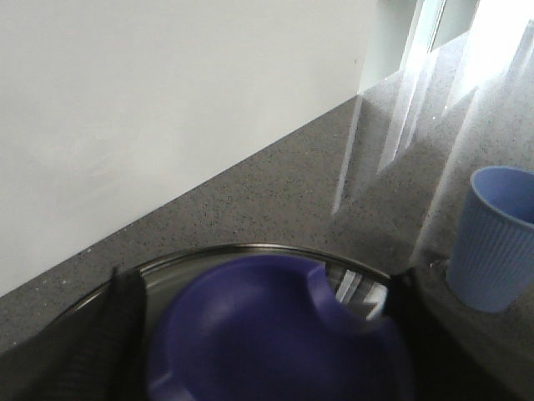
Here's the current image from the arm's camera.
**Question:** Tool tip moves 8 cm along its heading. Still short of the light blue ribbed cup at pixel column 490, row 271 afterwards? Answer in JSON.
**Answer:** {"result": true}

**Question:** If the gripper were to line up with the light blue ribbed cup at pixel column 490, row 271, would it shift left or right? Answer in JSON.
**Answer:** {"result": "right"}

